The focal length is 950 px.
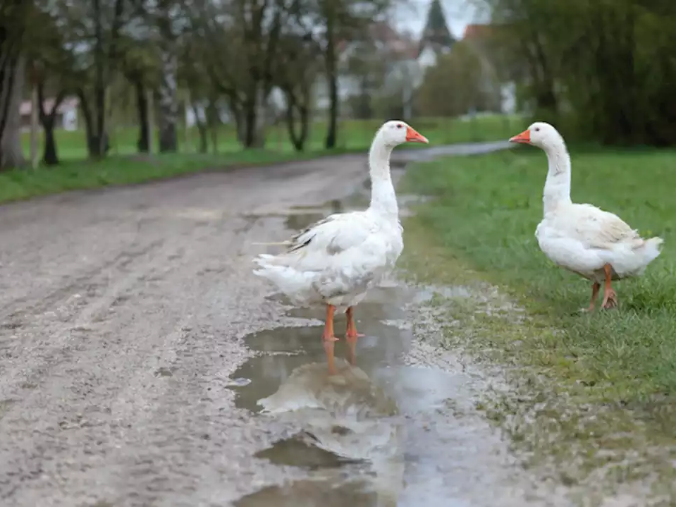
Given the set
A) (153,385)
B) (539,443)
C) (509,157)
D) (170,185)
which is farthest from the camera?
(509,157)

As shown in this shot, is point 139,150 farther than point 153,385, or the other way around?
point 139,150

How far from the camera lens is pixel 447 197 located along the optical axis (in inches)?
750

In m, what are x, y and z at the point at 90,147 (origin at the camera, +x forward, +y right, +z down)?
(34.63, -8.90, -3.83)

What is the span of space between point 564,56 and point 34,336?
132 feet

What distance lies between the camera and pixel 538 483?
449 centimetres

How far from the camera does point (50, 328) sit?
803 cm

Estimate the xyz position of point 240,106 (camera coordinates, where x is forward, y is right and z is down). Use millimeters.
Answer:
(54971, -5620, -8460)

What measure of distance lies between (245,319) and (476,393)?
291cm

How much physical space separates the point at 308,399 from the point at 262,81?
3964 cm

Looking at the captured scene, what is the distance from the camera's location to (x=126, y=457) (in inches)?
196

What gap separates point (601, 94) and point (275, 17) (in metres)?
15.5

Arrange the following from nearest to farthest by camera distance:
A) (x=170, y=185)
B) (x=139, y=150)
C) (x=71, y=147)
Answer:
(x=170, y=185) < (x=139, y=150) < (x=71, y=147)

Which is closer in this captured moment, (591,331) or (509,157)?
(591,331)

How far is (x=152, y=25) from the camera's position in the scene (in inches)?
1224

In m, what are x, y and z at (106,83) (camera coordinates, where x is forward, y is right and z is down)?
(30.34, -7.29, -5.36)

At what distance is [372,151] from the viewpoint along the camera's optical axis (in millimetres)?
8135

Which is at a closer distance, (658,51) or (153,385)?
(153,385)

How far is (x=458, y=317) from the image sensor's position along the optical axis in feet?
26.6

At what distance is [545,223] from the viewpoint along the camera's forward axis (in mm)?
8210

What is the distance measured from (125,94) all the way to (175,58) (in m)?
5.42

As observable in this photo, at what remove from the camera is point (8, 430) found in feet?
17.8

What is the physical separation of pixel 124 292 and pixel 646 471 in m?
6.23
